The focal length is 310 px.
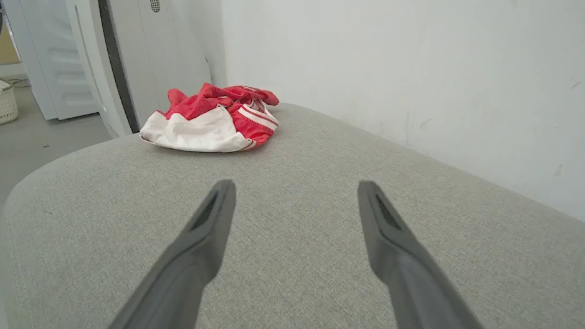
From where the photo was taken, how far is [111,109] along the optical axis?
1.04 m

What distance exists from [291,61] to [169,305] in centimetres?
85.9

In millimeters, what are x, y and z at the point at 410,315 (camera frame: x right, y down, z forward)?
(27, 35, 69)

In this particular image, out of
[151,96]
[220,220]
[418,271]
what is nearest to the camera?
[418,271]

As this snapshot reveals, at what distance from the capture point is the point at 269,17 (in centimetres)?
87.6

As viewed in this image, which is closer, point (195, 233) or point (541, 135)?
point (195, 233)

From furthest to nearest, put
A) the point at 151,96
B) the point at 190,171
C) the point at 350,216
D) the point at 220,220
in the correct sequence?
the point at 151,96 → the point at 190,171 → the point at 350,216 → the point at 220,220

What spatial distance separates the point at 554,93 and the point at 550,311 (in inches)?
14.77

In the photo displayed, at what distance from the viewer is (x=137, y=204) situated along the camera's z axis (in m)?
0.34

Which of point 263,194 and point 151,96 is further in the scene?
point 151,96

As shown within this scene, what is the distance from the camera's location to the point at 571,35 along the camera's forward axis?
15.81 inches

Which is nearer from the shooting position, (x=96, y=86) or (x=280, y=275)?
(x=280, y=275)

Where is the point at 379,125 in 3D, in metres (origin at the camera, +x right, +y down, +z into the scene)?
(0.200, -0.090, 0.696)

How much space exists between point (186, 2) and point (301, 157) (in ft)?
3.69

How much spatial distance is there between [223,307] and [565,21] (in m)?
0.55

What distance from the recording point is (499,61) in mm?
479

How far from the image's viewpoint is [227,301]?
225mm

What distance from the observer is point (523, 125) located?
0.48m

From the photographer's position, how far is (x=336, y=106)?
78.1 centimetres

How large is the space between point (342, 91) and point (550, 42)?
41.0 centimetres

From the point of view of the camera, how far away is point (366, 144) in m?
0.45

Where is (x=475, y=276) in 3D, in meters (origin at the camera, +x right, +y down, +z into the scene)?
(0.143, 0.087, 0.229)

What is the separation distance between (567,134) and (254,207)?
0.47 metres
